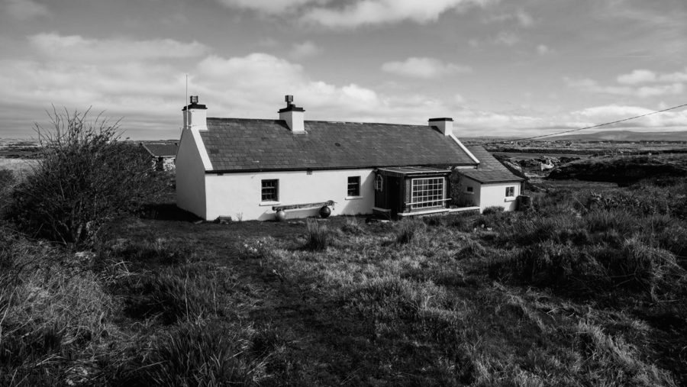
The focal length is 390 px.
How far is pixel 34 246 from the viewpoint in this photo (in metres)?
9.59

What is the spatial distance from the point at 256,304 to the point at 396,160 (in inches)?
668

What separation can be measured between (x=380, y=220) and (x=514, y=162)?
44.5 metres

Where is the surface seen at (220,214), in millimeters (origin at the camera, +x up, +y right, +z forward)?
(-1032, -5951, 18953)

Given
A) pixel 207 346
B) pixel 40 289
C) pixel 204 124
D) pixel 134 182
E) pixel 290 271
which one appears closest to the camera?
pixel 207 346

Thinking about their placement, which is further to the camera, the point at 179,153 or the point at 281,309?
the point at 179,153

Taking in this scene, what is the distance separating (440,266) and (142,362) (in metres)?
7.96

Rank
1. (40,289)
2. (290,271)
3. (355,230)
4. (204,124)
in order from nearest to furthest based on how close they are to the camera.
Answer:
(40,289) → (290,271) → (355,230) → (204,124)

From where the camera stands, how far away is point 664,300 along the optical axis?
7.93 m

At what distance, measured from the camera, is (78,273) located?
8391mm

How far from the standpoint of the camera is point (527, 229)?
13.2m

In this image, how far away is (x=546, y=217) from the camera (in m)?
16.5

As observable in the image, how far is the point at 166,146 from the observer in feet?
195

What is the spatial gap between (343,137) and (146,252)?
15083 millimetres

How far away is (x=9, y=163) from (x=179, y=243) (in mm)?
32134

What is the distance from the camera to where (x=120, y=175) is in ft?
39.1

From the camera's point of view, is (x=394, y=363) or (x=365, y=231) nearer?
(x=394, y=363)

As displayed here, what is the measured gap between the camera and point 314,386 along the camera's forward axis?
5.36 meters

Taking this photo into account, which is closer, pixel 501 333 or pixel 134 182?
pixel 501 333

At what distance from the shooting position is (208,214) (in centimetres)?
1864

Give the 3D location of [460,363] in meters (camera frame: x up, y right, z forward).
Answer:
(-2.57, 1.77, 5.92)

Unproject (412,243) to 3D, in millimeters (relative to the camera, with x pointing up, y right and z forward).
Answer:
(-1756, 2408, 13688)

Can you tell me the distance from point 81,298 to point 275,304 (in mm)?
3523
